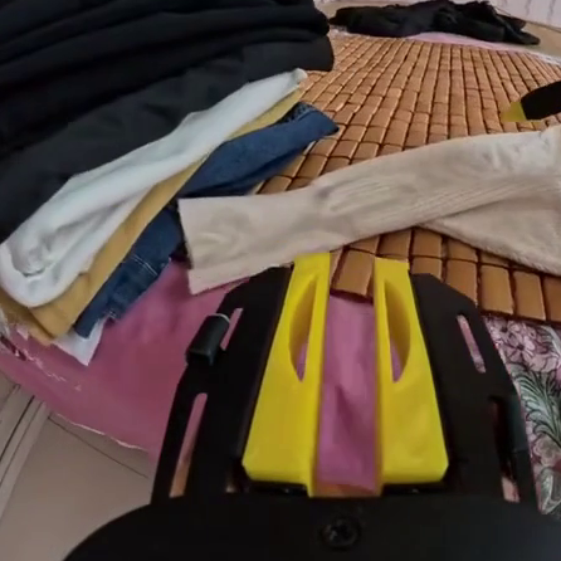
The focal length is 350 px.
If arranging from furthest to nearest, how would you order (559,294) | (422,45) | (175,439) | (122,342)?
(422,45) → (122,342) → (559,294) → (175,439)

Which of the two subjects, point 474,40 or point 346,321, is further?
point 474,40

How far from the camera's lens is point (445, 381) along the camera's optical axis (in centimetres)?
7.3

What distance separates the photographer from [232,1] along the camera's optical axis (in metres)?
0.202

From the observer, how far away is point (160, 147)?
8.79 inches

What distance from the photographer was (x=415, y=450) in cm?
6.2

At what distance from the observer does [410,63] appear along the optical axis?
2.147 feet

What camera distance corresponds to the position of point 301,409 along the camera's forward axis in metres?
0.074

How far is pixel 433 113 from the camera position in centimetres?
45.9

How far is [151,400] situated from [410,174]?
304 millimetres

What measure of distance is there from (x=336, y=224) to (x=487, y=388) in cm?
24.2

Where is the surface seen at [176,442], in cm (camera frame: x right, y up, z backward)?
(-2.3, -3.4, -7.2)

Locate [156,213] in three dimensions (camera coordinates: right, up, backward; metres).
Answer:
(-0.101, 0.052, -0.276)

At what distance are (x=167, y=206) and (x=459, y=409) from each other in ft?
0.924

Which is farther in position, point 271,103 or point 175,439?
point 271,103

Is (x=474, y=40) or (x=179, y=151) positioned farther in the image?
(x=474, y=40)

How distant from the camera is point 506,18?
839 millimetres

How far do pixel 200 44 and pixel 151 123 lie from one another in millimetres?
63

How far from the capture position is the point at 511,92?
20.21 inches

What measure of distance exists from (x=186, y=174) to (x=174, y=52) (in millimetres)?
100

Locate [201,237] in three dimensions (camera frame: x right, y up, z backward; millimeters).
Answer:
(-69, 37, -305)

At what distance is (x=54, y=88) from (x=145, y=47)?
0.059 m

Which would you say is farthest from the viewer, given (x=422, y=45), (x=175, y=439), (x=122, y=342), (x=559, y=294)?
(x=422, y=45)
